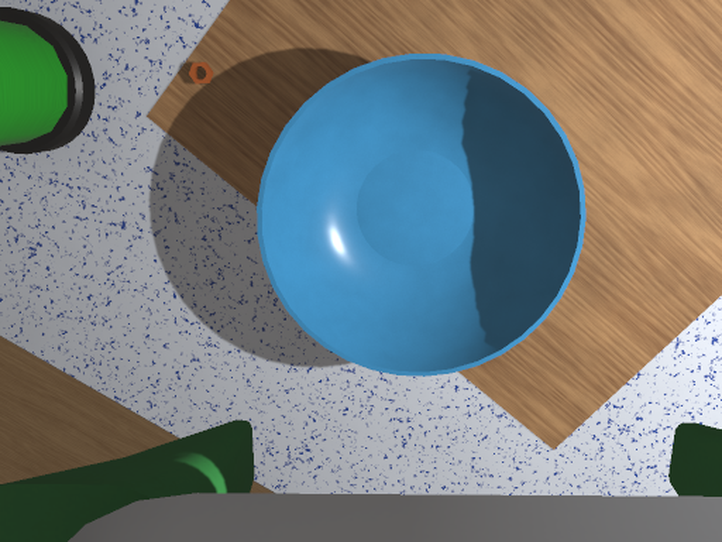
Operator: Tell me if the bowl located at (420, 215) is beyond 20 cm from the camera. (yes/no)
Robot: Yes.
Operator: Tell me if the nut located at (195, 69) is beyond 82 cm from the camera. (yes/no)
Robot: No.
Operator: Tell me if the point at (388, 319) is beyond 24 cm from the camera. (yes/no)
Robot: Yes.
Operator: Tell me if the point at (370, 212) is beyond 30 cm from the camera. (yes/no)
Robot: Yes.
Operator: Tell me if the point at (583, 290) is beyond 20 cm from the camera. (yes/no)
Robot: Yes.
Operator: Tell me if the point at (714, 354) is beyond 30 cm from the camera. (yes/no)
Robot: Yes.
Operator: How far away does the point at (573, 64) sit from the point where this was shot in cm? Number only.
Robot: 39
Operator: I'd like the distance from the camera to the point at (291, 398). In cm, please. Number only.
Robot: 47
